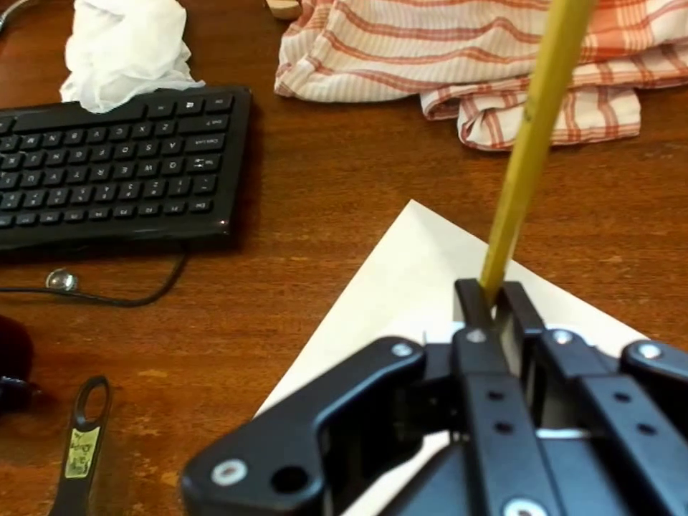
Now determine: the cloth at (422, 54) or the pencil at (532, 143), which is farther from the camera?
My answer is the cloth.

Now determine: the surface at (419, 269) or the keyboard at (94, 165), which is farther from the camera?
My answer is the keyboard at (94, 165).

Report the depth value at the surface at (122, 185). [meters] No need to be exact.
The camera is 0.40 m from the surface at (122, 185).

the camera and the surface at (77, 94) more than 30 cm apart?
Yep.

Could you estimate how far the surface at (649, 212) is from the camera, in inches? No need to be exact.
I'd estimate 13 in.

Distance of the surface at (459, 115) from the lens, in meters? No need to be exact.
Maybe 0.38 m.

